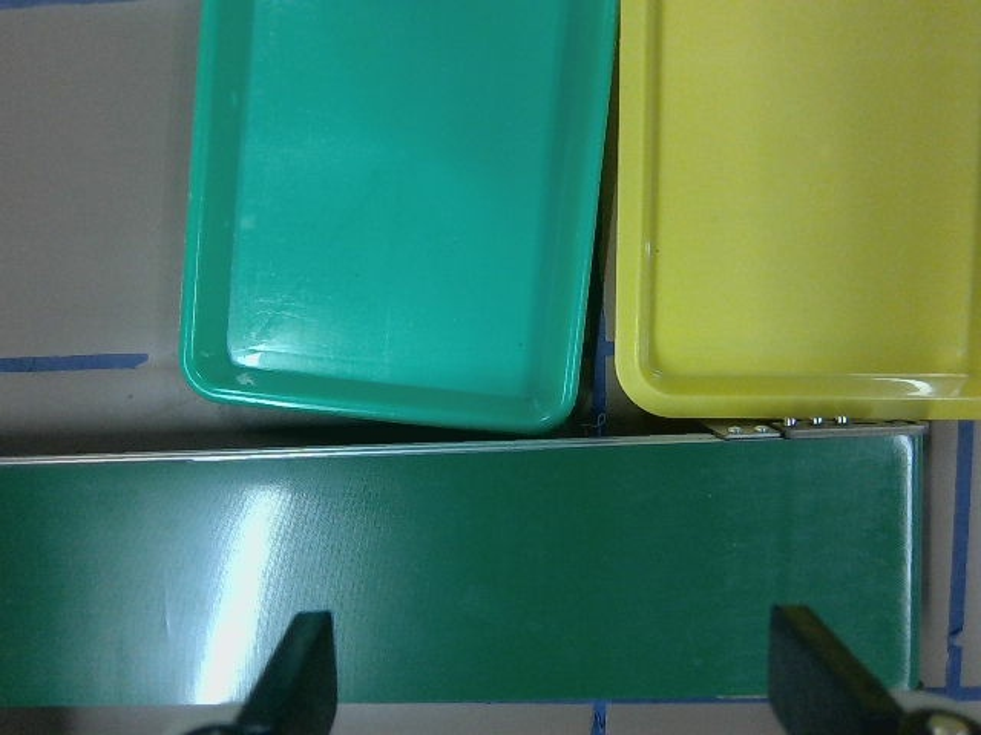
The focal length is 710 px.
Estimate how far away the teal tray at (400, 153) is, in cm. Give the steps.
Real size ~ 24.9 cm
Opposite edges: (191, 188), (593, 217)
Apparent size = sqrt((593 - 191)**2 + (217 - 188)**2) = 403 px
Distance from the camera = focal length * real size / apparent size = 710 * 24.9 / 403 = 43.9 cm
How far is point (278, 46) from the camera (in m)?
0.454
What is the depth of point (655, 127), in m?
0.446
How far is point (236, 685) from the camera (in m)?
0.422
